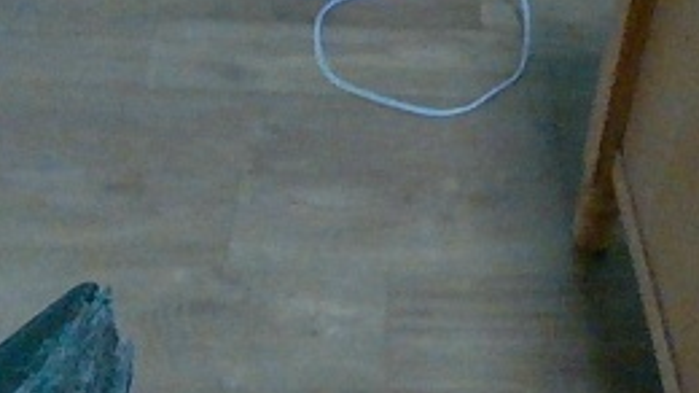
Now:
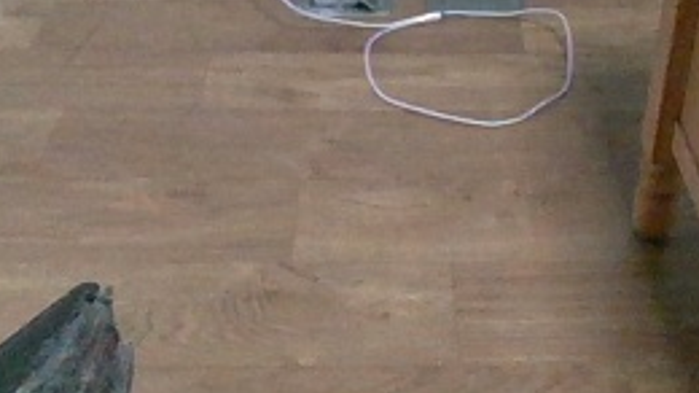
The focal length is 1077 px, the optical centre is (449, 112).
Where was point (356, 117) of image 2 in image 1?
[302, 100]
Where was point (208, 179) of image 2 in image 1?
[146, 169]
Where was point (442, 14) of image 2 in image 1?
out of view
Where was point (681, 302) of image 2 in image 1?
[614, 324]
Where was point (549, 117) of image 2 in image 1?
[500, 105]
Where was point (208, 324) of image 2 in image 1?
[137, 337]
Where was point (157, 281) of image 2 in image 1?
hidden
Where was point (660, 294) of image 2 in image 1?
[594, 314]
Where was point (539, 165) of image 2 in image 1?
[484, 162]
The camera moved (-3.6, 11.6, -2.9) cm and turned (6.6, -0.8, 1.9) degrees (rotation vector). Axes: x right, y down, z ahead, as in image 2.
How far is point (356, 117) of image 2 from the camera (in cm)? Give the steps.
Same point in image 1: (302, 100)
Lens distortion: small
With the camera's turn undone = (302, 100) rotated by (-6.6, 0.8, -1.9) degrees = (318, 229)
Parallax in y = 229 - 117 = 112 px
Pixels from centre = 229 - 112 = 117 px
Depth = (focal length × move down - pixels from centre × move ahead) / parallax = (1077 × 11.6 - 117 × (-2.9)) / 112 = (12493.2 - (-339.3)) / 112 = 12832.5 / 112 = 114.6 cm
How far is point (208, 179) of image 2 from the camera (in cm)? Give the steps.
Same point in image 1: (146, 169)
Lens distortion: small
With the camera's turn undone = (146, 169) rotated by (-6.6, 0.8, -1.9) degrees = (162, 304)
Parallax in y = 304 - 179 = 125 px
Pixels from centre = 304 - 112 = 192 px
Depth = (focal length × move down - pixels from centre × move ahead) / parallax = (1077 × 11.6 - 192 × (-2.9)) / 125 = (12493.2 - (-556.8)) / 125 = 13050 / 125 = 104.4 cm
